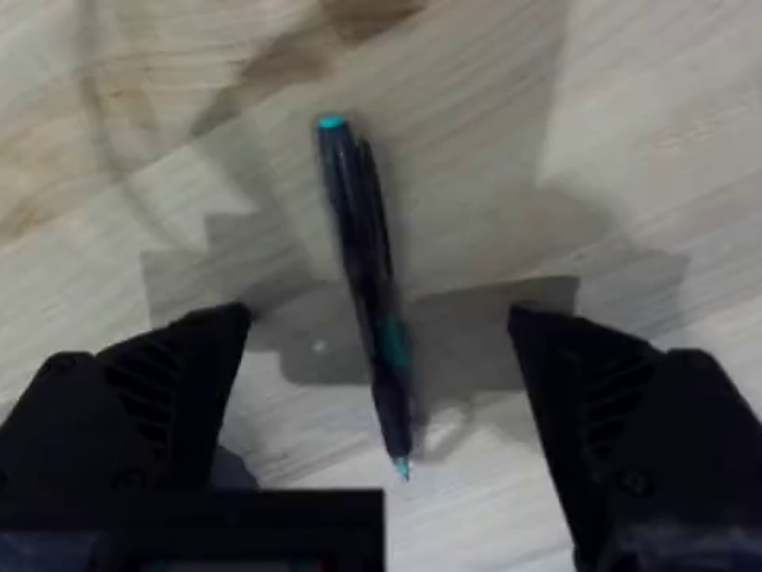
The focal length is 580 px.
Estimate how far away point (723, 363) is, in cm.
21.1
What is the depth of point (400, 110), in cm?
17.4
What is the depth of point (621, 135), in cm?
17.6
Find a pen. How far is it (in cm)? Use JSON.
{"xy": [345, 158], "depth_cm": 17.2}
